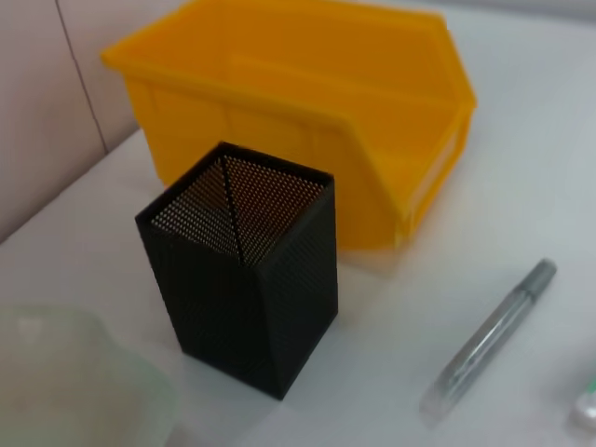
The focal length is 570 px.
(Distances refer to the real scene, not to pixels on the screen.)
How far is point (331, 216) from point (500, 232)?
0.165 m

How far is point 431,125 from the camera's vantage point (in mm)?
421

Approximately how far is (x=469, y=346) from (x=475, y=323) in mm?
31

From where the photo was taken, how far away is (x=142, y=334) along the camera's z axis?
1.160ft

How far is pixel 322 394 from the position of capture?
315 mm

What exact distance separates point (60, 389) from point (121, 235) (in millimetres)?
132

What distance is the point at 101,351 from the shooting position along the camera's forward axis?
0.340 m

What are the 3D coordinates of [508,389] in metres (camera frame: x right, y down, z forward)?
(0.118, 0.089, 0.310)

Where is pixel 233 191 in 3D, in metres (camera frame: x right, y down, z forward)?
(-0.034, -0.020, 0.329)

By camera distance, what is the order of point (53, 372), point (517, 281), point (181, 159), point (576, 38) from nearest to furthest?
point (53, 372)
point (517, 281)
point (181, 159)
point (576, 38)

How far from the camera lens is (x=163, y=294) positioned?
0.302 metres

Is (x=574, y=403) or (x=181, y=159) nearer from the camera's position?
(x=574, y=403)

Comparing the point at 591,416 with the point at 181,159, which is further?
the point at 181,159

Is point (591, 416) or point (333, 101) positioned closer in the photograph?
point (591, 416)

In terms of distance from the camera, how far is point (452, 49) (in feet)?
1.284

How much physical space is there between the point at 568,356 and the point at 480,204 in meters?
0.133

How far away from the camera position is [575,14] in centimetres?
64.3

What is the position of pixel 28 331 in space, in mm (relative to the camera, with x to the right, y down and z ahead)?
(-147, 59, 320)

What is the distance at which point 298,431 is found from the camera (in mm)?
300

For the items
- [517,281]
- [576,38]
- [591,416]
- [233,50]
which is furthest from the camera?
[576,38]

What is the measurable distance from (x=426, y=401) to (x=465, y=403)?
0.020 m

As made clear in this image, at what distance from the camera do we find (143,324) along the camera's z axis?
0.360m

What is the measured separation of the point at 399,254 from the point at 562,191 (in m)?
0.138
